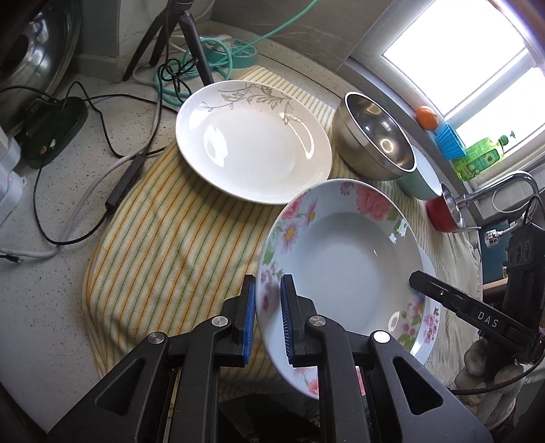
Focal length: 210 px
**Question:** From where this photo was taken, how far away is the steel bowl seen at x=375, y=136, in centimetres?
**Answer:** 28

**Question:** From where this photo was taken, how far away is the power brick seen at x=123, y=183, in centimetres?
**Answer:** 17

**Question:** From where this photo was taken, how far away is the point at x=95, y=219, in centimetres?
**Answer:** 17

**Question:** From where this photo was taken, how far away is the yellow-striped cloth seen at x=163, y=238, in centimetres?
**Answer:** 17

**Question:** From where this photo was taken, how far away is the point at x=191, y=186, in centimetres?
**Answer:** 19

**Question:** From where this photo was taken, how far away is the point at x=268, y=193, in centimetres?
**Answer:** 20

